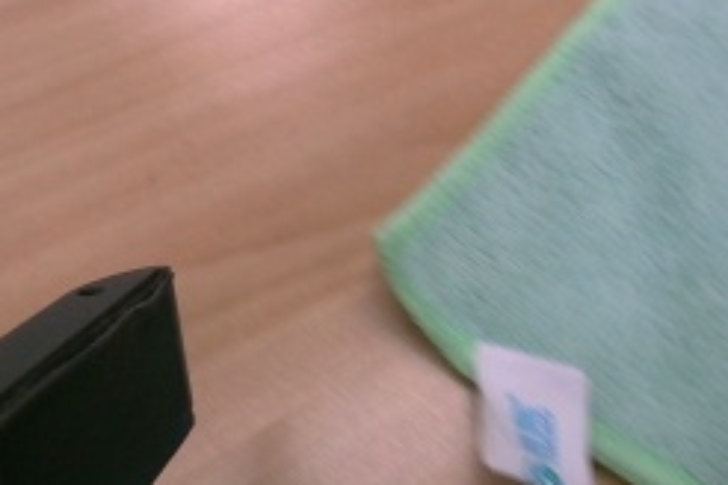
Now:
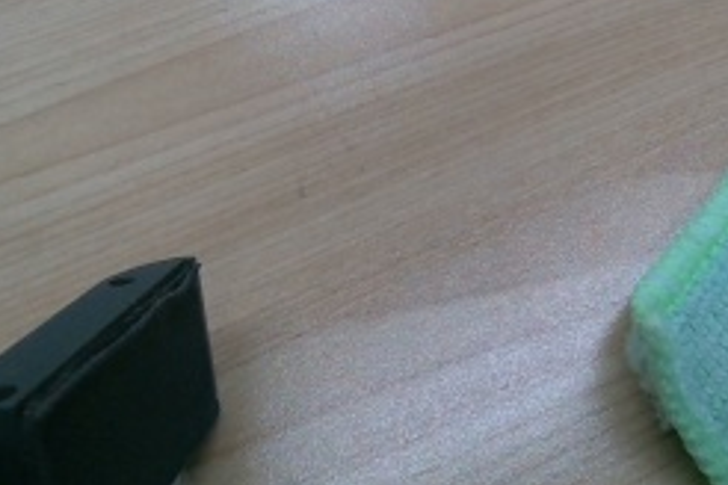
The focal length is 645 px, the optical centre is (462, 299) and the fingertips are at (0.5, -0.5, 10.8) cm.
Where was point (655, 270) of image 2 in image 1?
[405, 207]
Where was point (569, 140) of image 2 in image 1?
[358, 127]
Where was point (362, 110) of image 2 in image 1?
[199, 117]
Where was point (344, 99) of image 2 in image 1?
[185, 109]
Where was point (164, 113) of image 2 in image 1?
[43, 130]
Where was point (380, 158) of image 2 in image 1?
[212, 151]
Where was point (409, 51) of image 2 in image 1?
[236, 71]
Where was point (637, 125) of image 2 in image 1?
[409, 112]
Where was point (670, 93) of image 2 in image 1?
[436, 87]
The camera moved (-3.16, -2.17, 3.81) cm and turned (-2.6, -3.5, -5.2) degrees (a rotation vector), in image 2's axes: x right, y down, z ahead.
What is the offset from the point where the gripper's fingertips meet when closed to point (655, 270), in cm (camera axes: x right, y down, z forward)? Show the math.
Same point in image 1: (405, 207)
Lens distortion: small
Corrected for the turn = (405, 207) rotated by (2.6, 3.5, 5.2) degrees = (454, 174)
Disparity in x = 454 - 655 = -201 px
Pixels from centre = 454 - 462 = -8 px
Depth = (focal length * move right - pixels from centre * move ahead) / disparity = (645 * (-3.16) - (-8) * 3.81) / (-201) = (-2038.2 - (-30.48)) / (-201) = -2007.72 / (-201) = 10.0 cm
Right of the camera = (x - centre x) * depth / focal length = (655 - 462) * 10.0 / 645 = 3.0 cm
Down from the camera = (y - centre y) * depth / focal length = (270 - 299) * 10.0 / 645 = -0.4 cm
From the fingertips = (right, down, depth) - fingertips = (3.0, -0.4, 10.0) - (0.5, -0.5, 10.8) = (2.5, 0.1, -0.8) cm
Between the fingers? maybe
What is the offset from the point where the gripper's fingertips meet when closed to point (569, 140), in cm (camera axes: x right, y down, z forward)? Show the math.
Same point in image 1: (358, 127)
Lens distortion: small
Corrected for the turn = (358, 127) rotated by (2.6, 3.5, 5.2) degrees = (414, 90)
Disparity in x = 414 - 569 = -155 px
Pixels from centre = 414 - 462 = -48 px
Depth = (focal length * move right - pixels from centre * move ahead) / disparity = (645 * (-3.16) - (-48) * 3.81) / (-155) = (-2038.2 - (-182.88)) / (-155) = -1855.32 / (-155) = 12.0 cm
Right of the camera = (x - centre x) * depth / focal length = (569 - 462) * 12.0 / 645 = 2.0 cm
Down from the camera = (y - centre y) * depth / focal length = (140 - 299) * 12.0 / 645 = -3.0 cm
From the fingertips = (right, down, depth) - fingertips = (2.0, -3.0, 12.0) - (0.5, -0.5, 10.8) = (1.5, -2.5, 1.2) cm
Between the fingers? no
